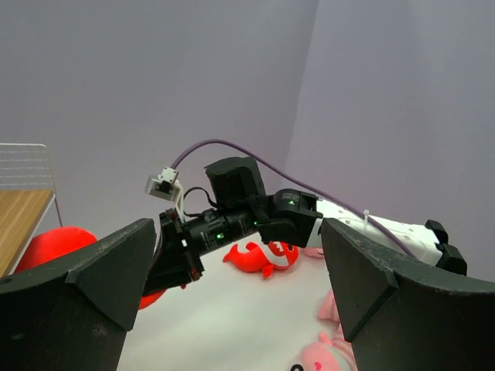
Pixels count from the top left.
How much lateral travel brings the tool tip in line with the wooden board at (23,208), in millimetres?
Something like 286 millimetres to the left.
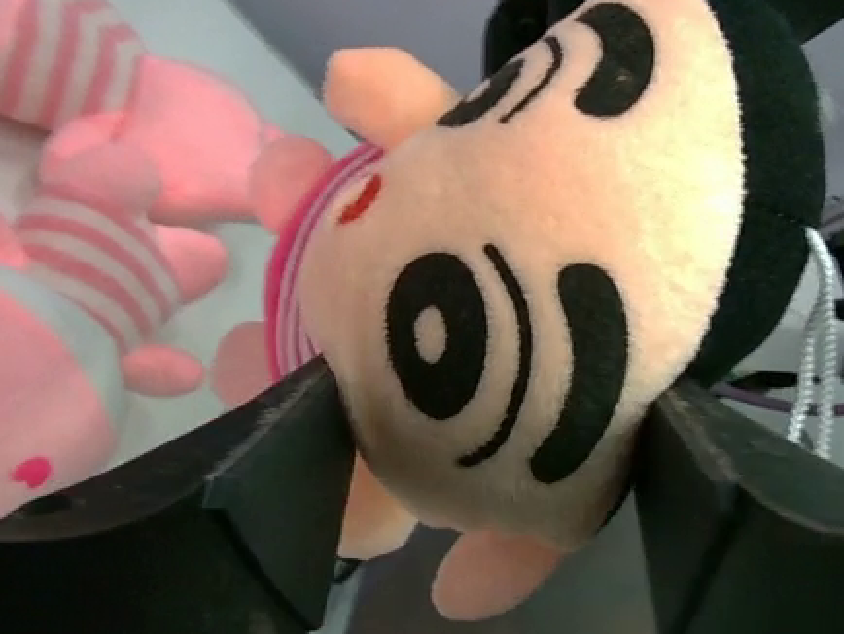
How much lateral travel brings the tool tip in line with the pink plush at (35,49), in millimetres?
Something like 234 millimetres to the left.
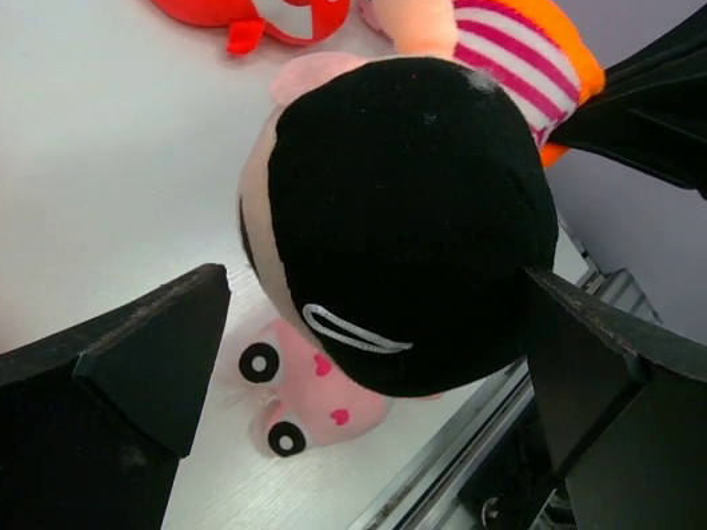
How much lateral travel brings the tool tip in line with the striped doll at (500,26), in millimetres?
Something like 45 millimetres to the right.
